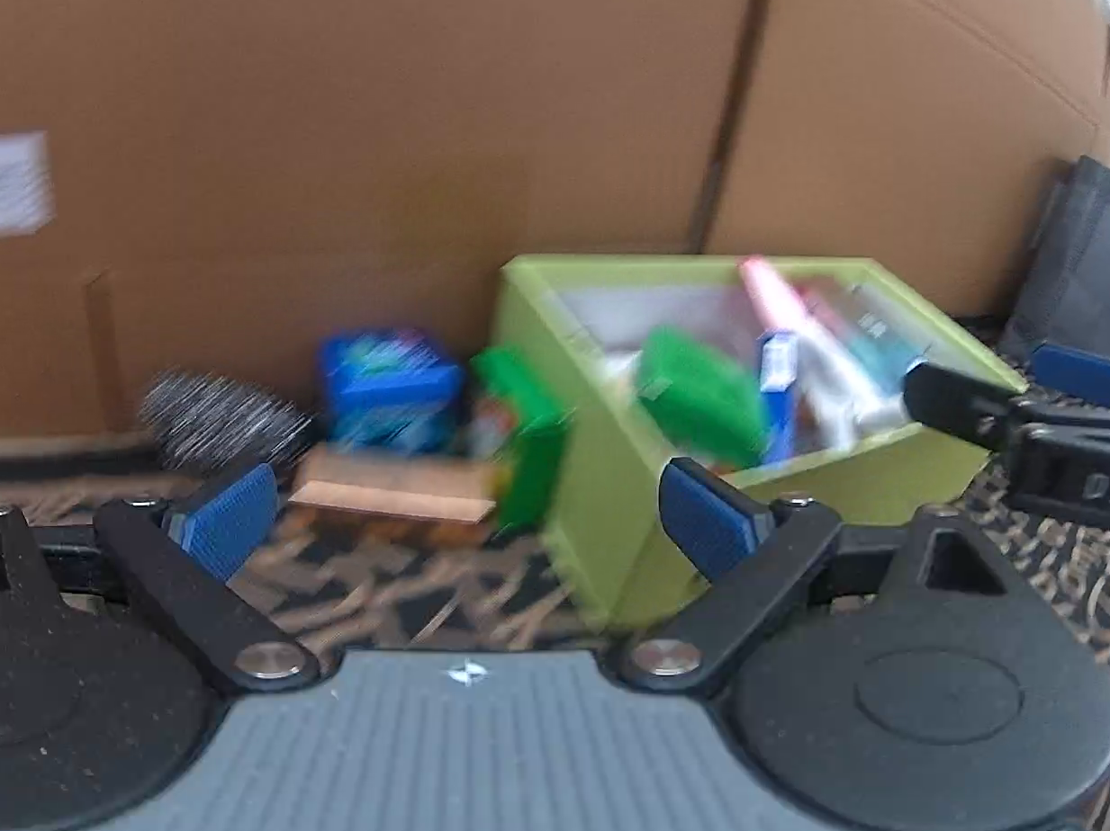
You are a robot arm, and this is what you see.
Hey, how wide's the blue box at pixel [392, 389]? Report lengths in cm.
Roughly 5.9 cm.
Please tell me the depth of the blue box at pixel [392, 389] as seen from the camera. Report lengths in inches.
Roughly 11.2 in.
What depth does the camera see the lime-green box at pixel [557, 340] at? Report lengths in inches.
I'd estimate 11.0 in.
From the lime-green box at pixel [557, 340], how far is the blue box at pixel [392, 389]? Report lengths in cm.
~7.3 cm
